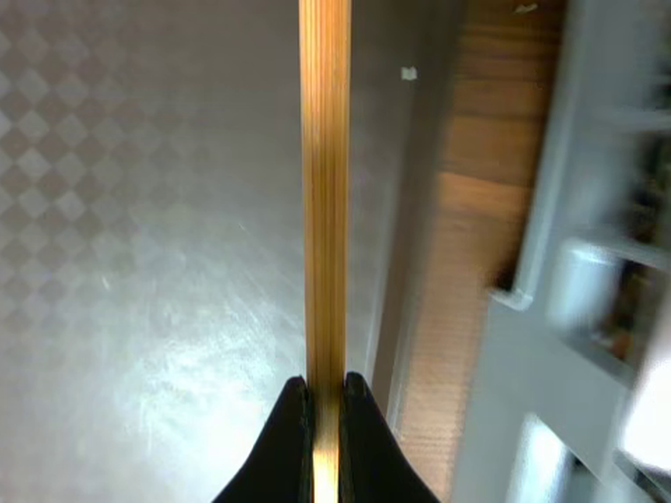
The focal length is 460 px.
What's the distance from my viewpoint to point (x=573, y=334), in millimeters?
164 millimeters
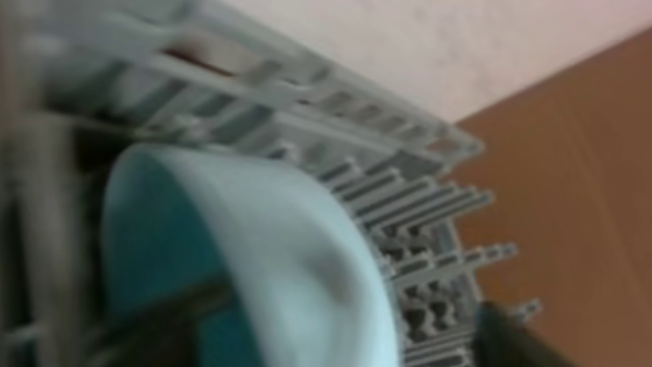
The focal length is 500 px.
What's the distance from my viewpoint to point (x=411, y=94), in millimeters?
506 millimeters
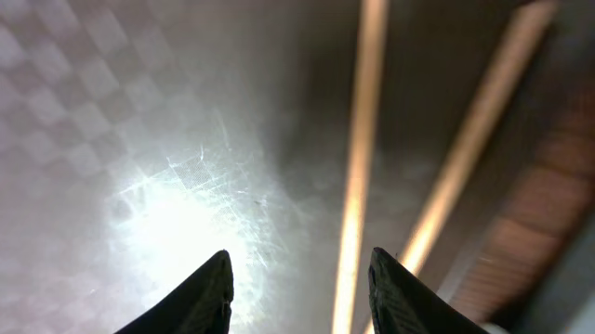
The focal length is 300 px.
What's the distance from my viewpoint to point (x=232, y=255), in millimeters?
143 millimeters
